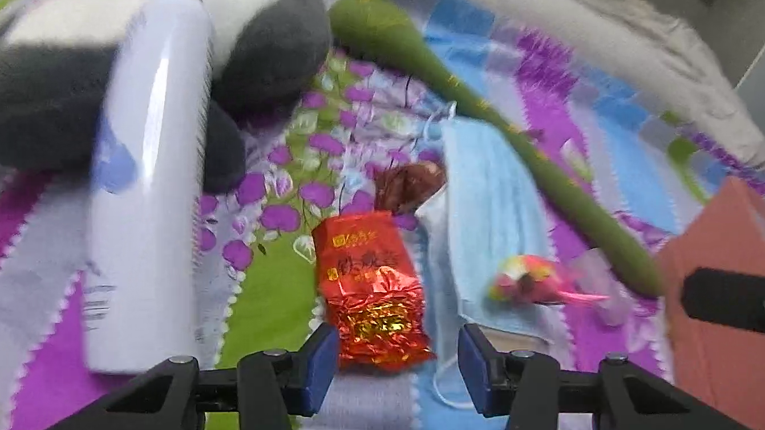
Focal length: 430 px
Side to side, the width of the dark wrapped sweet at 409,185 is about thirty-four millimetres.
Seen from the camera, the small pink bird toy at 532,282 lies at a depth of two hundred thirty millimetres.
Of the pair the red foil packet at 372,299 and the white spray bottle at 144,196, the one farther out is the red foil packet.
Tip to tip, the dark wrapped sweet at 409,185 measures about forty-nine millimetres.
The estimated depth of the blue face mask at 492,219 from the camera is two hundred seventy-six millimetres.
